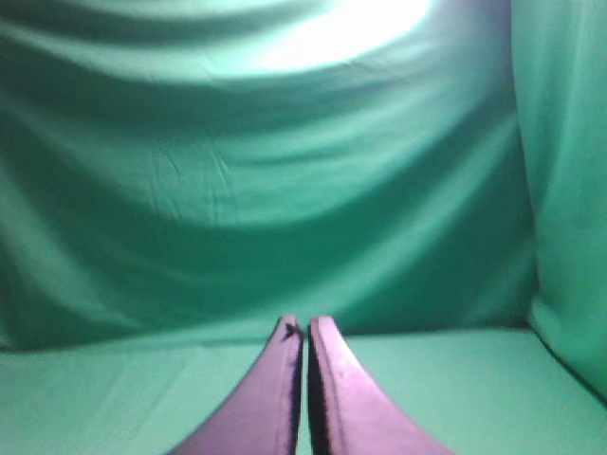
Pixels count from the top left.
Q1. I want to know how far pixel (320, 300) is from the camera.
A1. 29.9 in

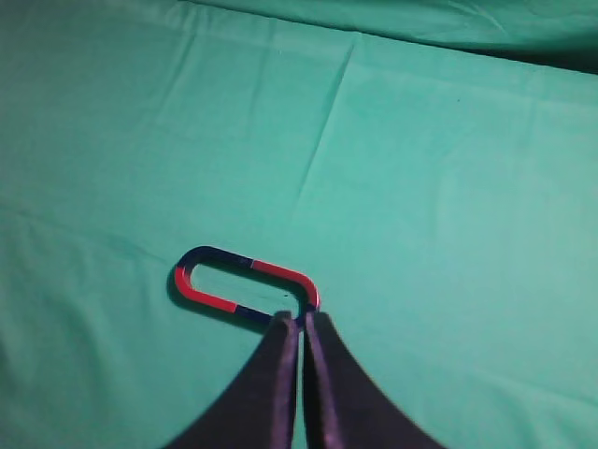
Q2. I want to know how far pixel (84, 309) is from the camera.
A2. 21.4 in

